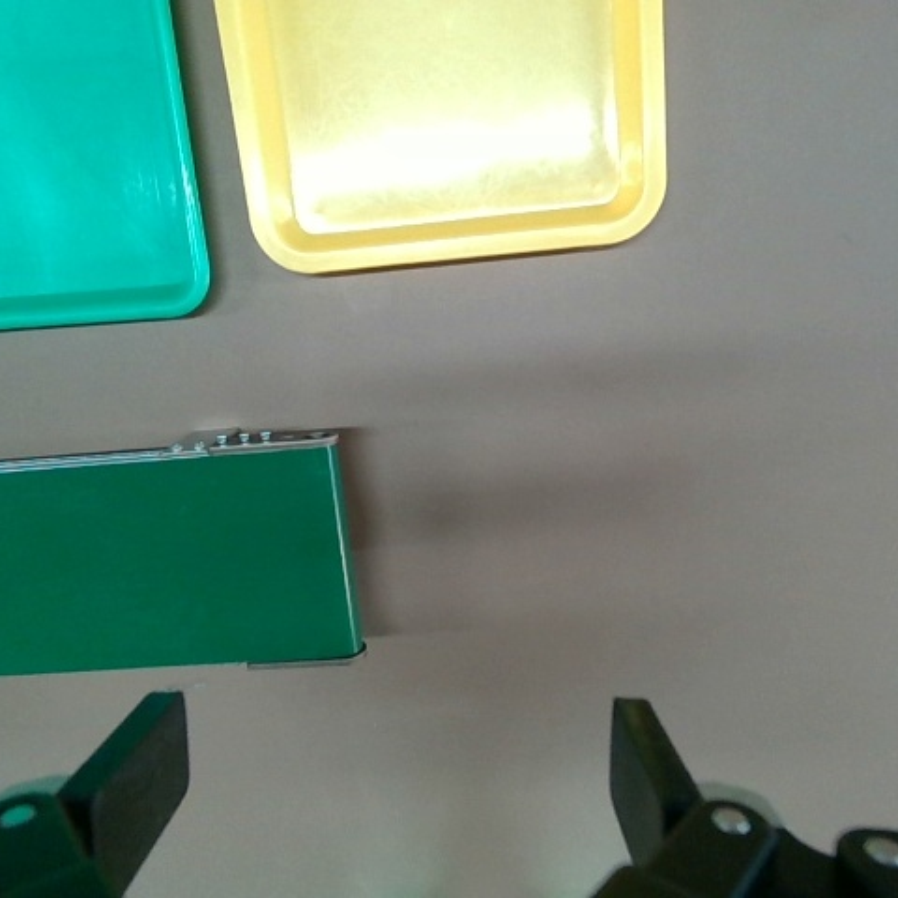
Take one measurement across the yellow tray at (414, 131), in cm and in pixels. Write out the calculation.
Real size ≈ 26.4 cm
Edge pixels: (238, 136), (663, 136)
Size in pixels = 663 − 238 = 425 px
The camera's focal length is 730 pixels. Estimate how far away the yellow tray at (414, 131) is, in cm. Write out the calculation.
Distance from the camera = focal length × real size ÷ size in pixels = 730 × 26.4 ÷ 425 = 45.3 cm
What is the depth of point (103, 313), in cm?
48.9
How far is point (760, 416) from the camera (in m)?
0.513
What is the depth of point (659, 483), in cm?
52.9
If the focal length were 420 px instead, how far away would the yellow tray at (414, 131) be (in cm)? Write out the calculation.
Distance from the camera = focal length × real size ÷ size in pixels = 420 × 26.4 ÷ 425 = 26.1 cm
